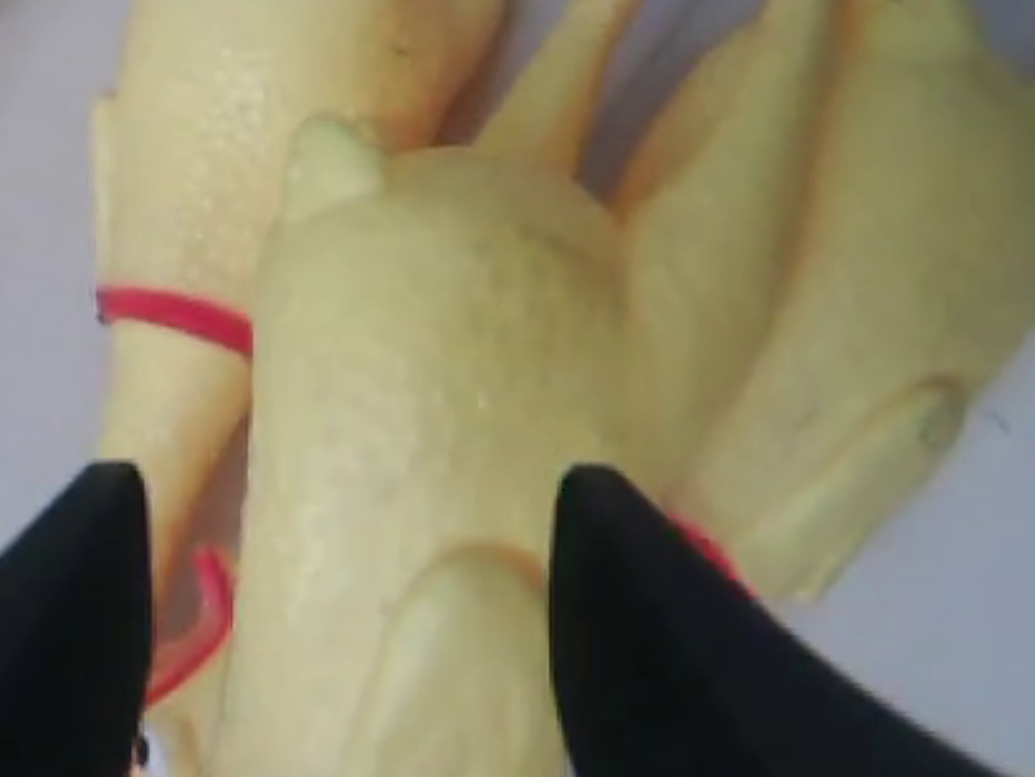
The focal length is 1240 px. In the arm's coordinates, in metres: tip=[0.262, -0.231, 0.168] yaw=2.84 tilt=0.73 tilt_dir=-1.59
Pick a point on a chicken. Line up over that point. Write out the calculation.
Chicken: pixel (960, 175)
Spot straight below the gripper: (474, 591)
Error right in the picture ~ 0.088 m
Error up in the picture ~ 0.078 m
Picture right, in the arm's axes = (cos(yaw), sin(yaw)) = (cos(2.84), sin(2.84)) = (-0.955, 0.297)
Picture up, in the arm's axes = (-sin(yaw), cos(yaw)) = (-0.297, -0.955)
Move = error right * picture right + error up * picture up = 0.088 * (-0.955, 0.297) + 0.078 * (-0.297, -0.955) = (-0.107, -0.048) m
Target = tip + move = (0.262, -0.231) + (-0.107, -0.048) = (0.155, -0.279) m
Length of the move = sqrt((-0.107)**2 + (-0.048)**2) = 0.117 m
Lined up before moving (within 0.02 m)? 0.117 >= 0.02, so no
